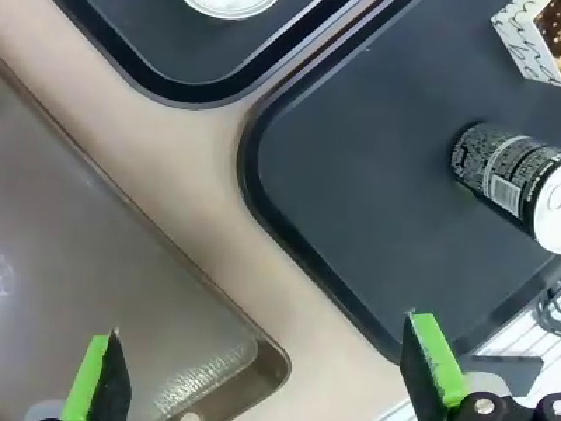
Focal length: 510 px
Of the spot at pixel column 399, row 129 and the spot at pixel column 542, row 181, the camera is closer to the spot at pixel column 542, row 181.
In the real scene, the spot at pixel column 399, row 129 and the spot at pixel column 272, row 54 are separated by 98 mm, point to point.
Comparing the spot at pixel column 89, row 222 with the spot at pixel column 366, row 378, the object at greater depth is the spot at pixel column 366, row 378.
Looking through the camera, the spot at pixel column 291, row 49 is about 305 mm away.
